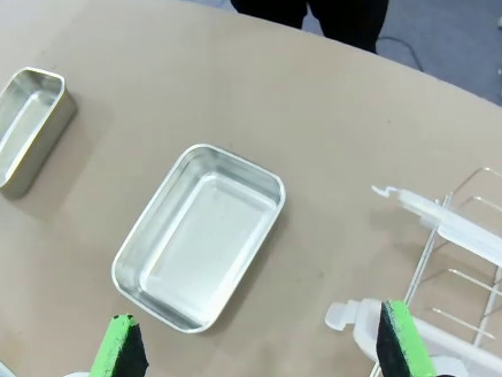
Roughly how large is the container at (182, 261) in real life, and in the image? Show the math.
Actual size ~ 19.6 cm
Edge pixels: (151, 313), (243, 159)
Apparent size = sqrt((243 - 151)**2 + (313 - 159)**2) = 179 px
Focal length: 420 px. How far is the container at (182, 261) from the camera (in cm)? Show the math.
Distance from the camera = focal length * actual size / apparent size = 420 * 19.6 / 179 = 46.0 cm
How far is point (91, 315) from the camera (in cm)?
46.4
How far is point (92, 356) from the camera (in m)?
0.45
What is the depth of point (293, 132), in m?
0.50
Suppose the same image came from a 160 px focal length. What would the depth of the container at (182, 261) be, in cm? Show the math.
Distance from the camera = focal length * actual size / apparent size = 160 * 19.6 / 179 = 17.5 cm
